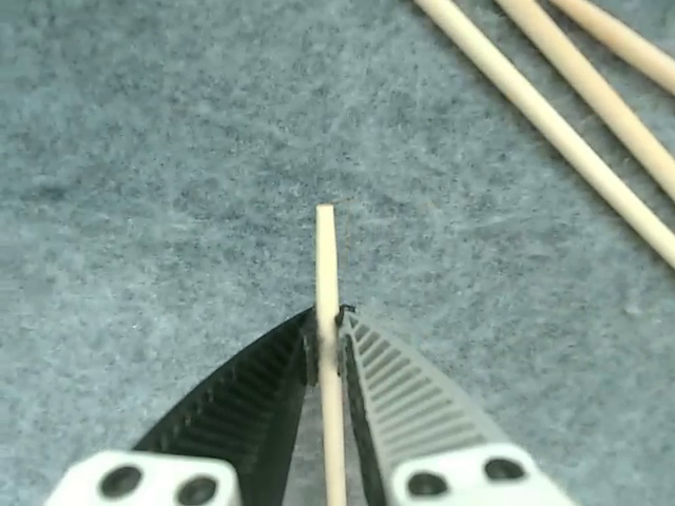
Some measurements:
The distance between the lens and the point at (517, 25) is 4.7 inches.
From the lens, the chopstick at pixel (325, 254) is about 5.1 inches away.
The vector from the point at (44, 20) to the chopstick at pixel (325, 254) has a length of 3.8 inches.
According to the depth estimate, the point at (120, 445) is 5.9 inches from the camera.
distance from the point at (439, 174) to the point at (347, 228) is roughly 1.1 inches
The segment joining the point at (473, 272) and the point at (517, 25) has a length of 2.5 inches.
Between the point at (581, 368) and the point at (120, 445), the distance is 5.6 inches.
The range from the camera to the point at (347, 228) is 5.2 inches.
